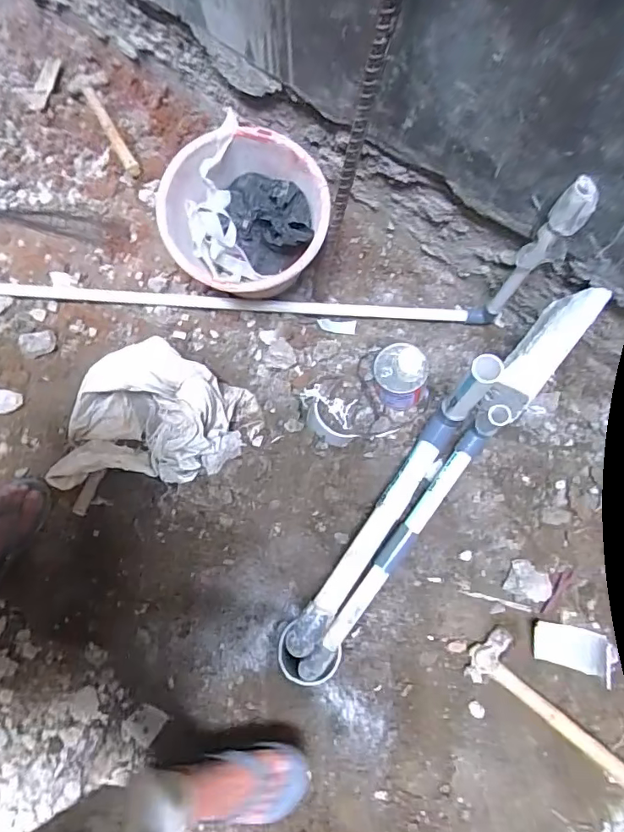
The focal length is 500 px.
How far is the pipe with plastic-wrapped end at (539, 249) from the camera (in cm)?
81.5
